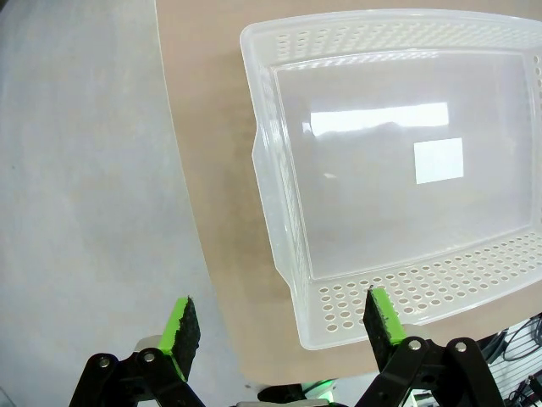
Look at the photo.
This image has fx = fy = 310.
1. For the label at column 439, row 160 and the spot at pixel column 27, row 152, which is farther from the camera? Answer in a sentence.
In this photo, of the label at column 439, row 160 and the spot at pixel column 27, row 152, the more distant one is the spot at pixel column 27, row 152.
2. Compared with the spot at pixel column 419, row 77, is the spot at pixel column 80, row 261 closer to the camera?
no
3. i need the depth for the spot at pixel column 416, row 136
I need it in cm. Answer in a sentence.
The z-distance from the camera to the spot at pixel column 416, row 136 is 23.1 centimeters.
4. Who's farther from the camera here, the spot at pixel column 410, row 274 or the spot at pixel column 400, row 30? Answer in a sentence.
In this photo, of the spot at pixel column 410, row 274 and the spot at pixel column 400, row 30, the more distant one is the spot at pixel column 410, row 274.
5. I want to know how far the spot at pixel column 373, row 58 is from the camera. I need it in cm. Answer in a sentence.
The spot at pixel column 373, row 58 sits 21.6 centimeters from the camera.
